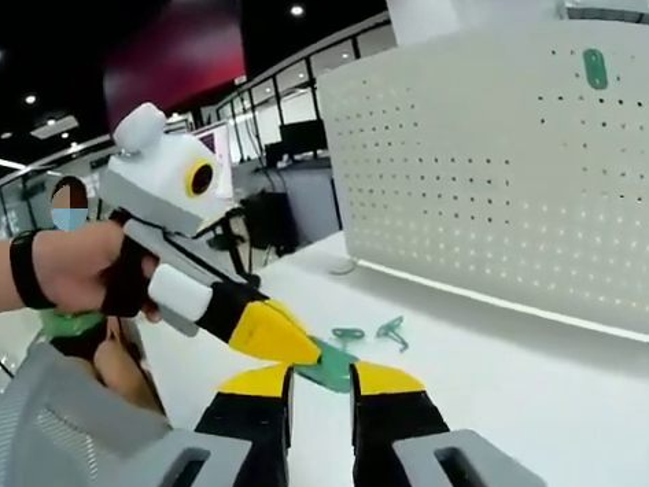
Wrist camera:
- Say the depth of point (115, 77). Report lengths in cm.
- Point (115, 77) sits about 64.4 centimetres away.
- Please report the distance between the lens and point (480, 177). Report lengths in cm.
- Looks like 32.5 centimetres.
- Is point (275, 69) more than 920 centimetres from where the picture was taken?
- No
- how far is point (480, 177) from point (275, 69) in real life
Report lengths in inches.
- They're about 214.6 inches apart.
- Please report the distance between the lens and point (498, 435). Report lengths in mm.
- Point (498, 435) sits about 188 millimetres away.
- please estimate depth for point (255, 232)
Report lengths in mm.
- Estimated at 2893 millimetres.
